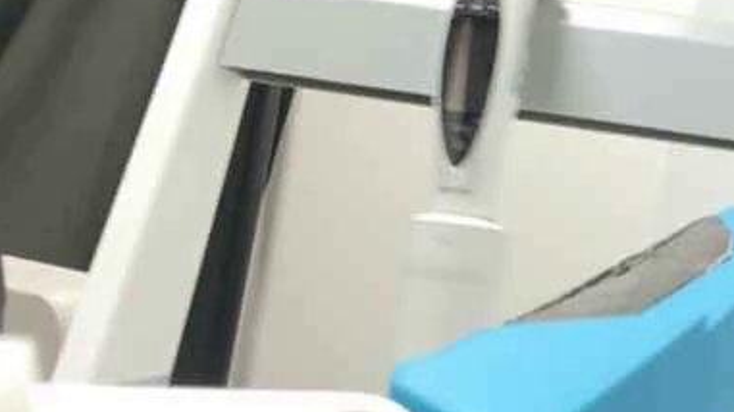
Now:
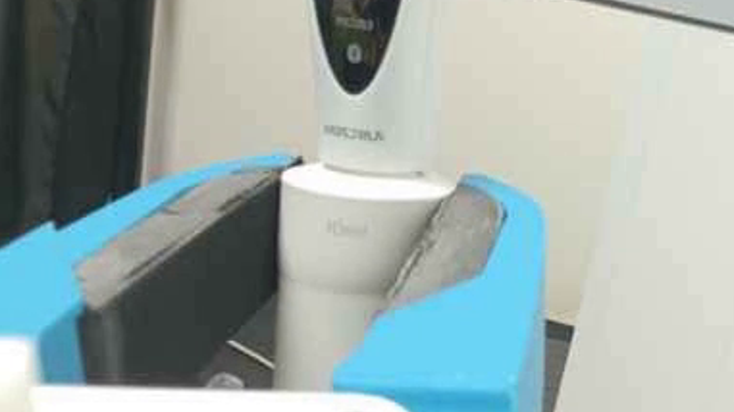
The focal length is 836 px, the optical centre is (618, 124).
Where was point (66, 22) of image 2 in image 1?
hidden
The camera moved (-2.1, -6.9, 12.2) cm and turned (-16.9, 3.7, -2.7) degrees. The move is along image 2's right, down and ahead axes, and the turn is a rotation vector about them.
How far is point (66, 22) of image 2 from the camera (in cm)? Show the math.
Match in image 1: hidden, so can't triangulate
Depth ~ 113.8 cm
